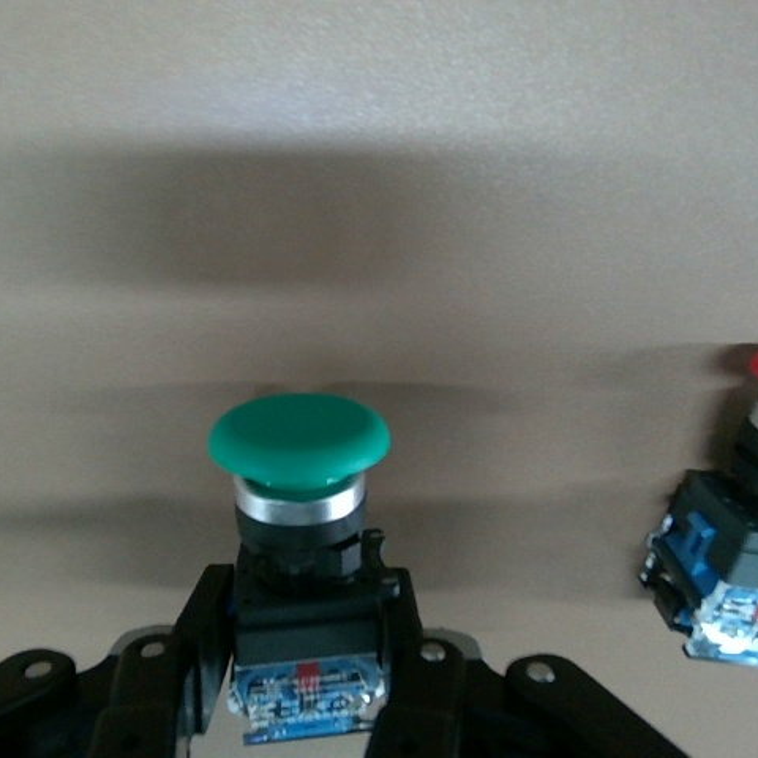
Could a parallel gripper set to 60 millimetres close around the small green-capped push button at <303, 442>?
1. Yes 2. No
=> 1
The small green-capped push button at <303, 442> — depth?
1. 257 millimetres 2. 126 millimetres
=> 2
